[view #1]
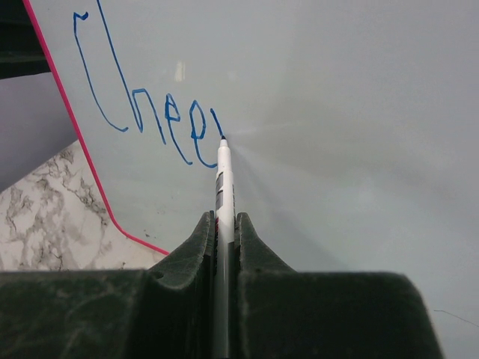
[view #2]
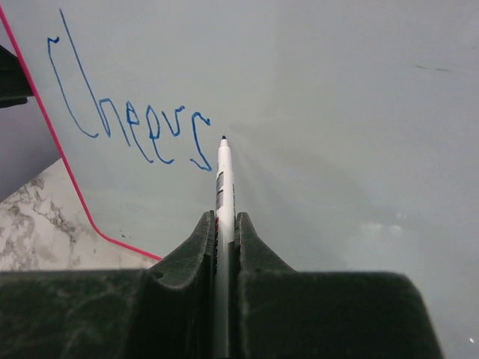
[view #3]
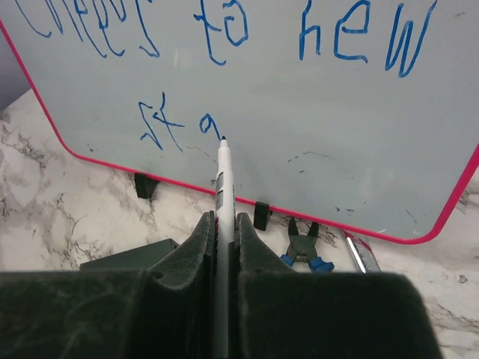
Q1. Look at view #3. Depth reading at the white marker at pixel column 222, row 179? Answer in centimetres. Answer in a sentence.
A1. I'd say 15.8 centimeters.

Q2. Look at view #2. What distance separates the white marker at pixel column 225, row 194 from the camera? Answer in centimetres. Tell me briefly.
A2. Estimated at 15.0 centimeters.

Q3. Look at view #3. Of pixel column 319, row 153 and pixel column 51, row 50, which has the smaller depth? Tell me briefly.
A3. Looks like pixel column 319, row 153.

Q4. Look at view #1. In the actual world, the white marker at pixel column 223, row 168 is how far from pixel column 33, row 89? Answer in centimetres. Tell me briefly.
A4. Around 43.0 centimeters.

